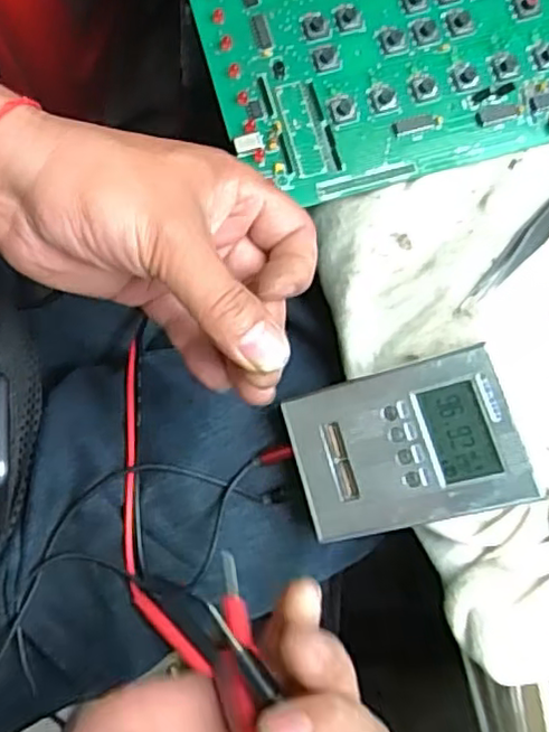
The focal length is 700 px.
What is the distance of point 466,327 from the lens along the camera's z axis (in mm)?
356

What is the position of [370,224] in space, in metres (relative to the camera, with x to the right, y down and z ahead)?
(0.048, -0.074, 0.358)

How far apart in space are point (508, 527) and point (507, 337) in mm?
86

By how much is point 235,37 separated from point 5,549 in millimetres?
292

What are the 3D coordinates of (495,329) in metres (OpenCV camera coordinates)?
(0.105, -0.021, 0.358)

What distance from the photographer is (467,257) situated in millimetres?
359

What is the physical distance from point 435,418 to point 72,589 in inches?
8.14

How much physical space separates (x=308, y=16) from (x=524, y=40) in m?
0.112

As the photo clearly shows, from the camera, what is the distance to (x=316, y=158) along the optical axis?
0.348 metres

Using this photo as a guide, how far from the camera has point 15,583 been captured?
14.49 inches

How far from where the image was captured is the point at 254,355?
26.5 centimetres

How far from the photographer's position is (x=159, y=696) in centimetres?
28.9

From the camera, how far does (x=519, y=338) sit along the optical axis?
36.1 centimetres

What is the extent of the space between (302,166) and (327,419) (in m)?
0.126

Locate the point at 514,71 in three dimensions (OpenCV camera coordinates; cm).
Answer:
(12.3, -15.2, 35.2)

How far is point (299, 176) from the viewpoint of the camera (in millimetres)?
346

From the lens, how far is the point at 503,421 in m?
0.330

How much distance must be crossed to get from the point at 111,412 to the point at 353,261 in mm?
165
